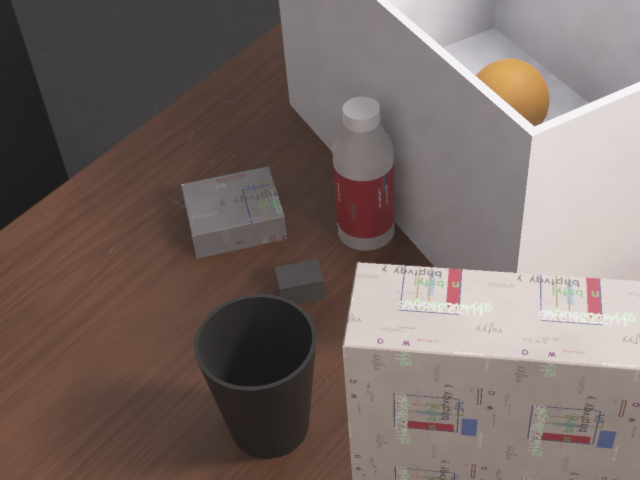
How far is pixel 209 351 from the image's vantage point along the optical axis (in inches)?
28.08

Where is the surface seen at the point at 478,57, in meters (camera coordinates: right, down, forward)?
(0.170, -0.196, 1.074)

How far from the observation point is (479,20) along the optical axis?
1.093m

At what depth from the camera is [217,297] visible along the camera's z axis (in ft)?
2.817

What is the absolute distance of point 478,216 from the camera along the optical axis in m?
0.756

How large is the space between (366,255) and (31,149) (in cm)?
138.0

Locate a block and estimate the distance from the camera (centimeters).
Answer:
(300, 282), 83.3 centimeters

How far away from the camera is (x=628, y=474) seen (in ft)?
1.763

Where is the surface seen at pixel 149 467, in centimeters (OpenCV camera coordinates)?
(-12.7, 16.9, 74.4)

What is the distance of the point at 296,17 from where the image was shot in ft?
3.054

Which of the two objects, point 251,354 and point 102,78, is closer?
point 251,354

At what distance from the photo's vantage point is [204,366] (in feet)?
2.220

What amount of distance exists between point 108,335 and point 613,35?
0.534 meters

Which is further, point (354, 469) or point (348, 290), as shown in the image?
point (348, 290)

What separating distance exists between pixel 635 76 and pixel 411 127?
0.855ft

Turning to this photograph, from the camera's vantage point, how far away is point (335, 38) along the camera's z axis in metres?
0.868

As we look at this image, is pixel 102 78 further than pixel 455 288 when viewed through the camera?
Yes

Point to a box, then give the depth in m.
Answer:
(234, 212), 0.889 m

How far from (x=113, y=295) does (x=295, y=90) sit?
0.290 meters
